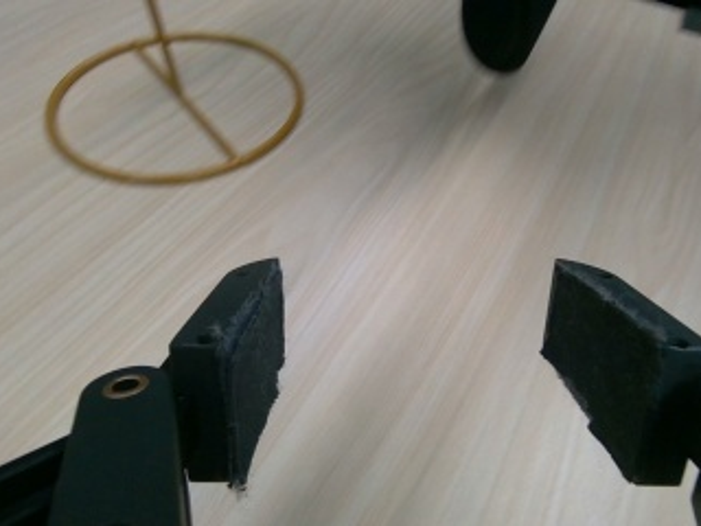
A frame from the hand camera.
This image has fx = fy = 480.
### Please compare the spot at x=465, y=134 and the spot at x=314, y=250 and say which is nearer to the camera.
the spot at x=314, y=250

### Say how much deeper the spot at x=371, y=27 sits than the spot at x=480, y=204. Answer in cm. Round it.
approx. 12 cm

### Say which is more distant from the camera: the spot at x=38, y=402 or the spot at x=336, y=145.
the spot at x=336, y=145

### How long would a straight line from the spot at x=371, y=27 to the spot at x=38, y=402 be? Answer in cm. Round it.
approx. 35 cm

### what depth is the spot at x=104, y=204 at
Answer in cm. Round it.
approx. 27 cm

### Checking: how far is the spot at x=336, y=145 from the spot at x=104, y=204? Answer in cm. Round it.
approx. 14 cm

